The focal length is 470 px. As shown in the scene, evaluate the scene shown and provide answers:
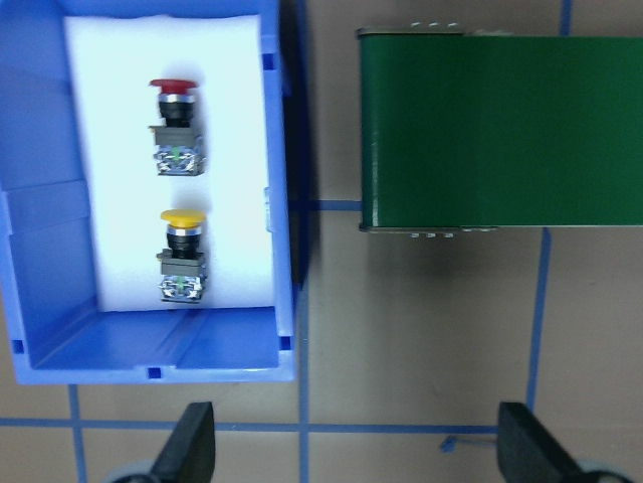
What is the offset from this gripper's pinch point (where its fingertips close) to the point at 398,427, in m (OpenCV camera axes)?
(0.067, 0.139, 0.340)

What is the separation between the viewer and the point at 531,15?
1.379 feet

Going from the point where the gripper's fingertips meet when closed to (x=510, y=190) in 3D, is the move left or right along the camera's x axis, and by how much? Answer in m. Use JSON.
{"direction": "right", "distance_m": 0.141}

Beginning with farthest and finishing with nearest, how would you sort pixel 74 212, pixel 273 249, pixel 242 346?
1. pixel 74 212
2. pixel 242 346
3. pixel 273 249

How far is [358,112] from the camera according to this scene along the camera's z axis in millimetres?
434

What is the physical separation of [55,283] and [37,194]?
72 mm

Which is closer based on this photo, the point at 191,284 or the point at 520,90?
the point at 520,90

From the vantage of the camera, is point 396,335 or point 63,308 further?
point 396,335

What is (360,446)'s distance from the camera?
503mm

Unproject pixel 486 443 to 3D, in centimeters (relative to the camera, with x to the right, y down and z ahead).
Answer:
(17.6, 21.6, 50.5)

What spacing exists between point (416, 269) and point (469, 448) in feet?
0.692

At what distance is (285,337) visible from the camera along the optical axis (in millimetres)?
330

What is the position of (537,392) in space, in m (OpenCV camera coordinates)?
(0.226, 0.159, 0.494)

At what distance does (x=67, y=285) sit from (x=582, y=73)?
448mm

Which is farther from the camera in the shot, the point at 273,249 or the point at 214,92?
the point at 214,92

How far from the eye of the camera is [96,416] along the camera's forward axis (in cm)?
49.1

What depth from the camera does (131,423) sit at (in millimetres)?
493

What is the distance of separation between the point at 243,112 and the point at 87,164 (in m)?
0.145

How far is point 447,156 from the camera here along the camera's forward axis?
37.7cm

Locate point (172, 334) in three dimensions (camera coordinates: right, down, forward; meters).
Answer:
(-0.127, 0.076, 0.389)

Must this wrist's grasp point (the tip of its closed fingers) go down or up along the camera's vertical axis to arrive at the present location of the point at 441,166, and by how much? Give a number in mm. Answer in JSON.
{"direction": "up", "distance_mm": 120}

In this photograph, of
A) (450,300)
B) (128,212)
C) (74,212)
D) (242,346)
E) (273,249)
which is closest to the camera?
(273,249)

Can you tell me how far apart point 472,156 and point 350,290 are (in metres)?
0.176

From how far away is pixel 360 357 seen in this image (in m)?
0.484

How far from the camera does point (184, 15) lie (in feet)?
1.276

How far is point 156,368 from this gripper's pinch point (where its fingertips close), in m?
0.222

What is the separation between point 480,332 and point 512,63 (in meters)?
0.260
